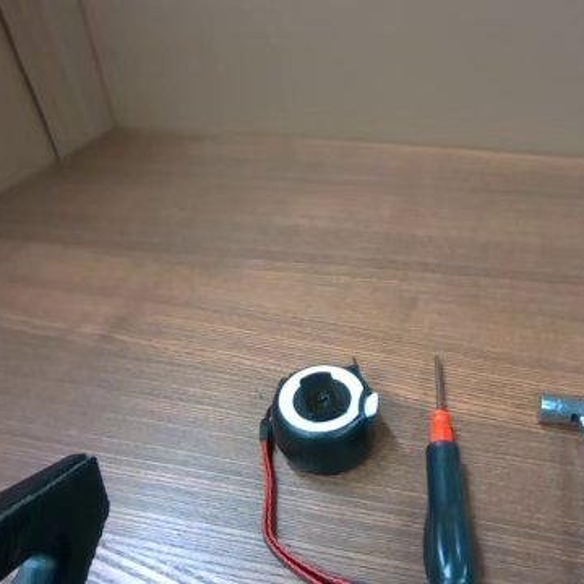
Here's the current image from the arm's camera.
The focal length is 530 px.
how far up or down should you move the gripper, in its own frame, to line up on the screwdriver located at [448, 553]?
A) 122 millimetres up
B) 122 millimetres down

B) 122 millimetres down

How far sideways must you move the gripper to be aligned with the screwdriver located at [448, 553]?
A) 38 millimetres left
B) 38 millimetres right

B) 38 millimetres right

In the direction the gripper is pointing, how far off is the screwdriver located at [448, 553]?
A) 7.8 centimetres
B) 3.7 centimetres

A) 7.8 centimetres

